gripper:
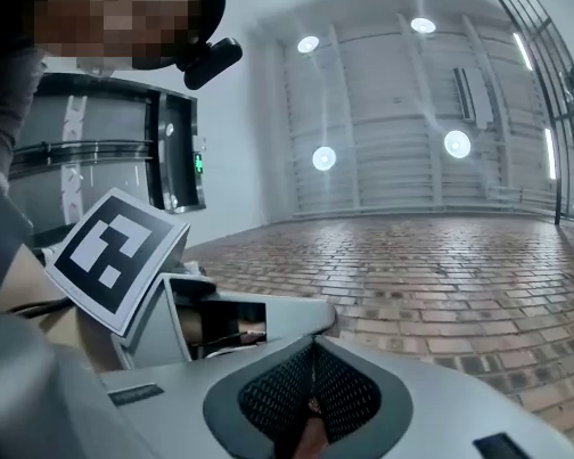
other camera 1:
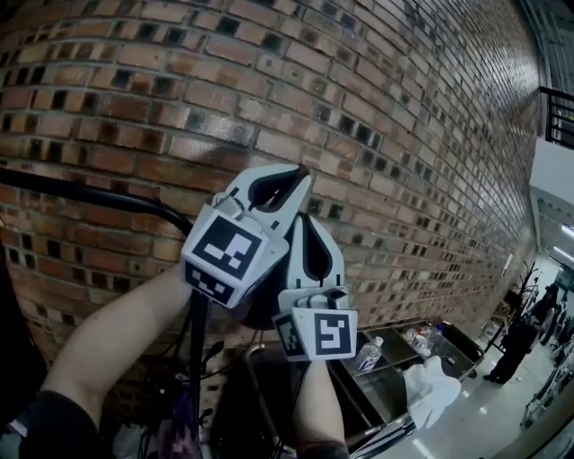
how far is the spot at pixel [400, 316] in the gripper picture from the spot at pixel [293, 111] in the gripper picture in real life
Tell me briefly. That's roughly 5.41 m.
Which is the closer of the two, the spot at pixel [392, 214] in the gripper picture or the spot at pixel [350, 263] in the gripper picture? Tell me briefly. The spot at pixel [350, 263] in the gripper picture sits closer.
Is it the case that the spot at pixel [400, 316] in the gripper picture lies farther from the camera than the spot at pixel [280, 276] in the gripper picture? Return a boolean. False
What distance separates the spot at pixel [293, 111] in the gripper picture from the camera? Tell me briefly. The spot at pixel [293, 111] in the gripper picture sits about 4.43 m away.
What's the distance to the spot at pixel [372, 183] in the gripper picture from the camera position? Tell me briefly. I'd estimate 3.83 m.
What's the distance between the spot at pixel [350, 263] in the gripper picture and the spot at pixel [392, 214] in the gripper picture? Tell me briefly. Around 2.83 m.
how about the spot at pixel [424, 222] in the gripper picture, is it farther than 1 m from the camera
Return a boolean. True
